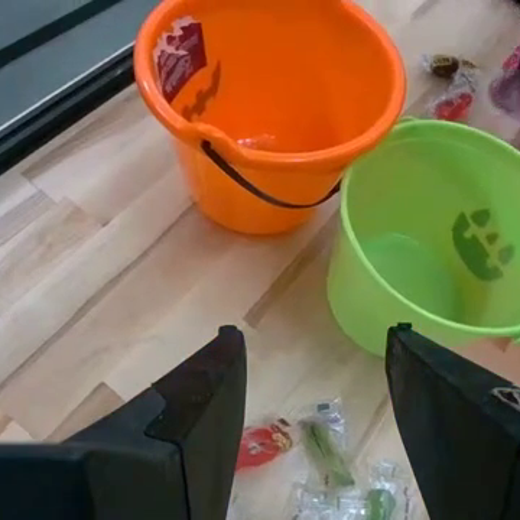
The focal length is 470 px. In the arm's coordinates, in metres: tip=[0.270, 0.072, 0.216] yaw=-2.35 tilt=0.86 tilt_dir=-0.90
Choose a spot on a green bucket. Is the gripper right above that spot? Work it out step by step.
Green bucket: pixel (455, 260)
Spot straight below the gripper: (244, 457)
Error right in the image ≈ 0.164 m
Error up in the image ≈ 0.147 m
Image right, in the arm's axes = (cos(yaw), sin(yaw)) = (cos(-2.35), sin(-2.35)) = (-0.703, -0.711)
Image up, in the arm's axes = (-sin(yaw), cos(yaw)) = (0.711, -0.703)
Move = error right * image right + error up * image up = 0.164 * (-0.703, -0.711) + 0.147 * (0.711, -0.703) = (-0.011, -0.220) m
Target = tip + move = (0.270, 0.072) + (-0.011, -0.220) = (0.259, -0.148) m
Length of the move = sqrt((-0.011)^2 + (-0.220)^2) = 0.220 m
Lined up (within 0.02 m)? 0.220 >= 0.02, so no
